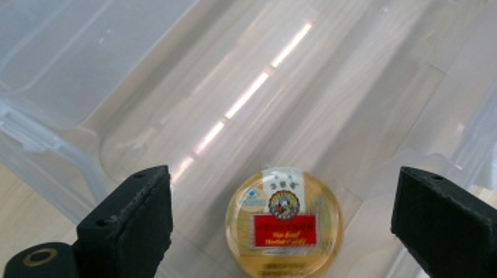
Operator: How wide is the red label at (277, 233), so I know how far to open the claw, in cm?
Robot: 1.5 cm
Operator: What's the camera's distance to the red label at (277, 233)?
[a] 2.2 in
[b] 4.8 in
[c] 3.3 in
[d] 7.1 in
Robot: d
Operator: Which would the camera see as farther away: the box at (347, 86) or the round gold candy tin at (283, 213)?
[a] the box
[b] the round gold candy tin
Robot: a
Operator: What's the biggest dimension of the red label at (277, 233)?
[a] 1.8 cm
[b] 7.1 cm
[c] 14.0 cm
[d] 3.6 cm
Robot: d
